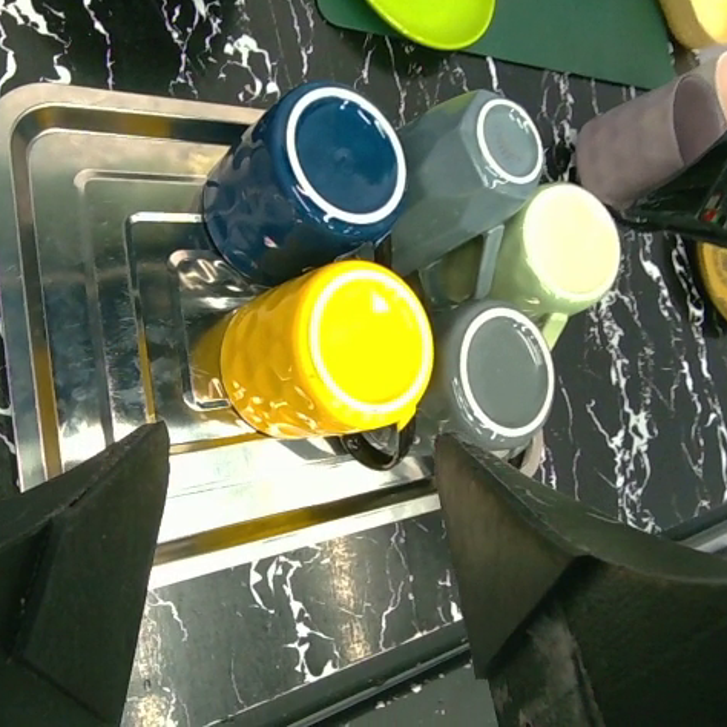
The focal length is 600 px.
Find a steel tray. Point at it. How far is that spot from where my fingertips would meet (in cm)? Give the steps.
Where the fingertips would meet: at (305, 442), depth ~ 14.9 cm
Steel tray: at (112, 281), depth ~ 31.3 cm
Ahead = object depth - fingertip depth = 31.3 - 14.9 = 16.4 cm
Right of the fingertips ~ -10.3 cm
Down from the fingertips ~ -6.3 cm
Total distance = sqrt(ahead**2 + right**2 + down**2) = sqrt(16.4**2 + (-10.3)**2 + (-6.3)**2) = 20.4 cm
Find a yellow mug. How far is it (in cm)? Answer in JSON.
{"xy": [327, 355], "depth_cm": 27.1}
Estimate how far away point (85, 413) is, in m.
0.30
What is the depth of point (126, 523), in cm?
11.1
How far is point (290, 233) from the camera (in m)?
0.29
